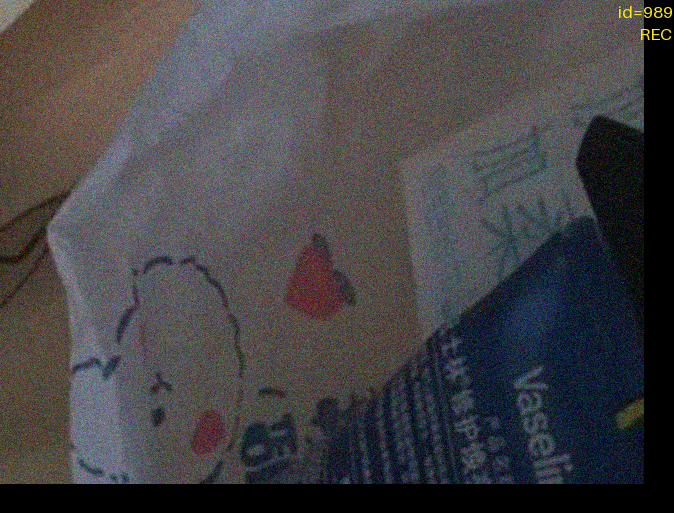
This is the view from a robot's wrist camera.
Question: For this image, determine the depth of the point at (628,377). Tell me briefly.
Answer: It's roughly 14.9 centimeters from the lens.

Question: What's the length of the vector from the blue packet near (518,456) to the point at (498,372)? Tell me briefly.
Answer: Looks like 1.7 centimeters.

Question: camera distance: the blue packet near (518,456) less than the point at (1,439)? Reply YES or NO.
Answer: YES

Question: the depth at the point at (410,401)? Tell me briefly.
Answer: 18.0 centimeters.

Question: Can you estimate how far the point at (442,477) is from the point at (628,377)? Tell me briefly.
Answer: 4.2 centimeters or so.

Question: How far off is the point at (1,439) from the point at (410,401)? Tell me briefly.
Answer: About 41.6 centimeters.

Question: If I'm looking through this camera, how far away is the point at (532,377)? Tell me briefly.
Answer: Roughly 16.1 centimeters.

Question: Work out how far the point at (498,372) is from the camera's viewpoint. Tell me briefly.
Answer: Maybe 16.7 centimeters.

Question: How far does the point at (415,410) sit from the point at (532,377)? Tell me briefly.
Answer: Around 2.8 centimeters.

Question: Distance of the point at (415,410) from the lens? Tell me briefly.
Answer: The camera is 17.8 centimeters from the point at (415,410).

